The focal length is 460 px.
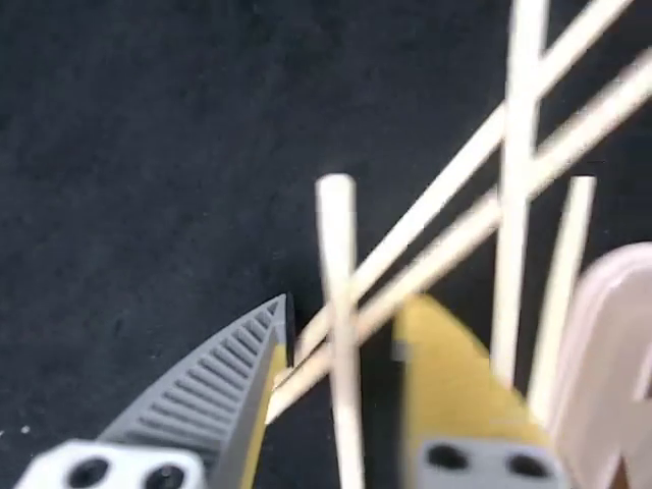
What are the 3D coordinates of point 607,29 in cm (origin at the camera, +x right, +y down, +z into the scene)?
(6.6, -4.7, 10.4)

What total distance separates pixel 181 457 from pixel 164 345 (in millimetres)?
55

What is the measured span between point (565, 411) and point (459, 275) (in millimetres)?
51

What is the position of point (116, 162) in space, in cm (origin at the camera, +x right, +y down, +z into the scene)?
(-4.8, -1.8, 11.2)

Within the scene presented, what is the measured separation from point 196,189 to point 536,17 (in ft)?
0.287

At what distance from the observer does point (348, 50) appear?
0.346ft

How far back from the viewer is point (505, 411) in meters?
0.088

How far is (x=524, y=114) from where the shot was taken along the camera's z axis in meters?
0.109

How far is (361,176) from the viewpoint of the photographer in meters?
0.113

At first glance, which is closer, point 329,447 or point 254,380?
point 254,380

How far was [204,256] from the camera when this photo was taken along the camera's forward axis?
4.68 inches

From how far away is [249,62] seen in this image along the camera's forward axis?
106 mm

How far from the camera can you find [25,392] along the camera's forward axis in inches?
5.09

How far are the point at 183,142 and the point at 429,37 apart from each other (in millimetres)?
62

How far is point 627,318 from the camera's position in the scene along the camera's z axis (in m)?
0.120

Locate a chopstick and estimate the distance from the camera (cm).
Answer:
[334, 233], 11.7 cm

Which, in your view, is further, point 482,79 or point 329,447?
point 329,447

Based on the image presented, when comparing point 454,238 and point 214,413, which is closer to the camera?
point 214,413
